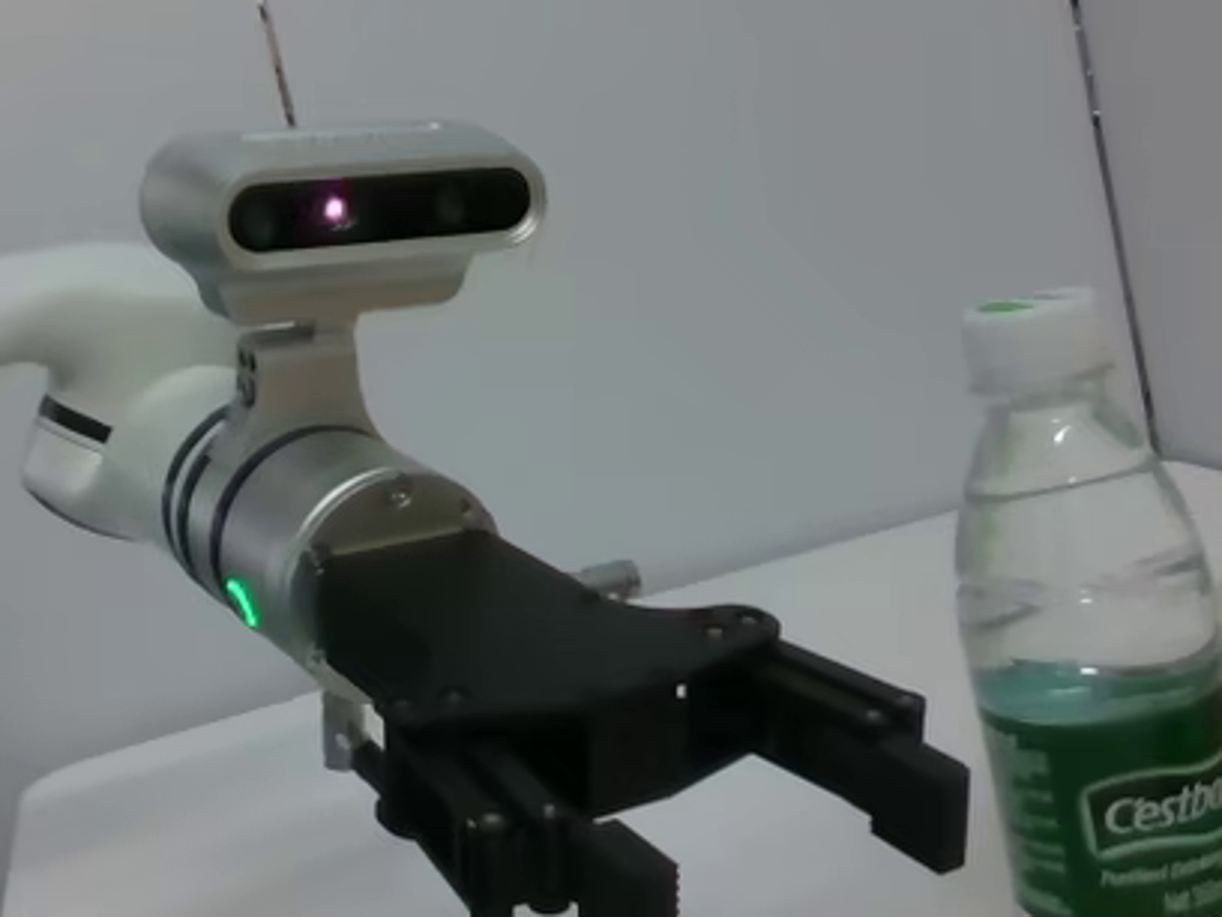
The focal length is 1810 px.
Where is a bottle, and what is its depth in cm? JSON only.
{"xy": [1088, 609], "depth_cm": 42.0}
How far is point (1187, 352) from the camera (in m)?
0.914
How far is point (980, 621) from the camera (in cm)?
44.1
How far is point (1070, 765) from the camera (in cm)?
42.5
